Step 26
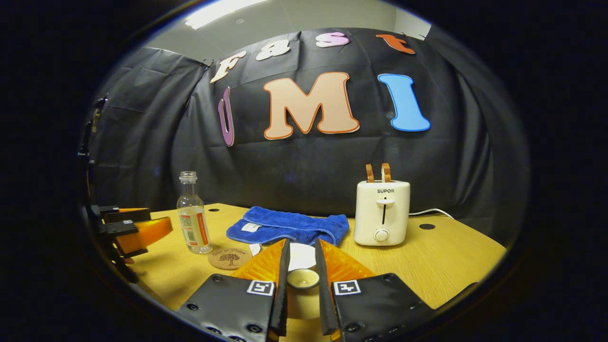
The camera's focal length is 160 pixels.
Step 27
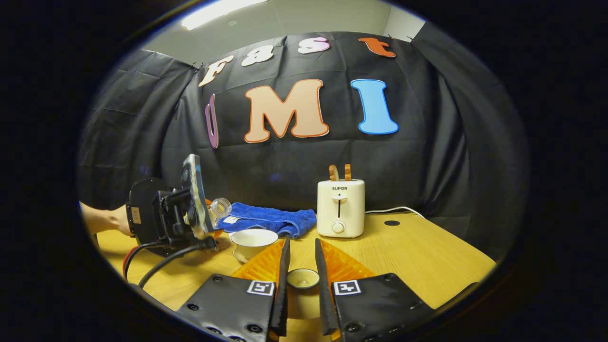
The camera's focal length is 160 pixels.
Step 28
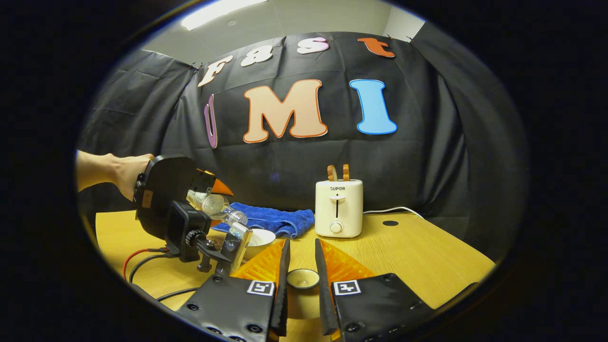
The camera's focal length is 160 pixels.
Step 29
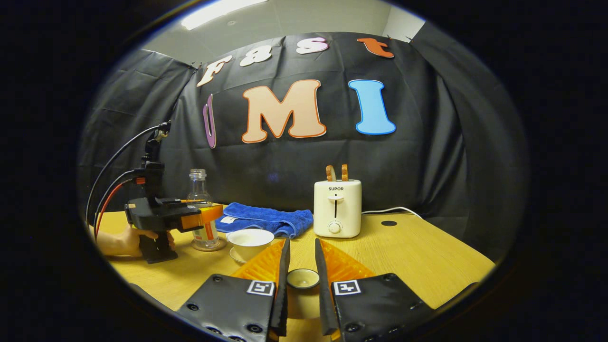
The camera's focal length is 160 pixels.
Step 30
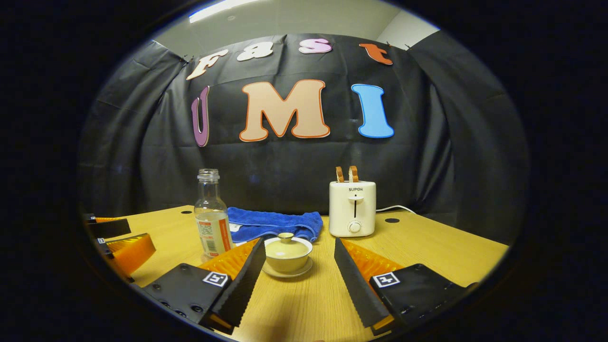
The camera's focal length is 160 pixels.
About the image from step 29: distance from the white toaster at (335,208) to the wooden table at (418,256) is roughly 24.4 centimeters
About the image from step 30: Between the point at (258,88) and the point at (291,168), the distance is 45.4 centimeters.
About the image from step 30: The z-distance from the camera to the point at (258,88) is 56.5 centimeters.
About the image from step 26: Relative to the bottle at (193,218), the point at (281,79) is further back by 33.6 centimeters.
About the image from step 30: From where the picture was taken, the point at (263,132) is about 58.1 centimeters away.
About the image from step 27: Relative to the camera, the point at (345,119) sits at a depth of 55.1 centimeters.
